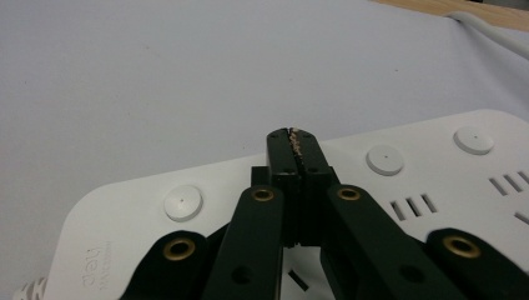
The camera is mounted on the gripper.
- position of the power strip wrt camera, x right, y down, z forward, units millimetres?
= (73, 8, 111)
- camera frame is x right, y down, z forward. where is the round switch button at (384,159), in millimetres?
= (50, 4, 113)
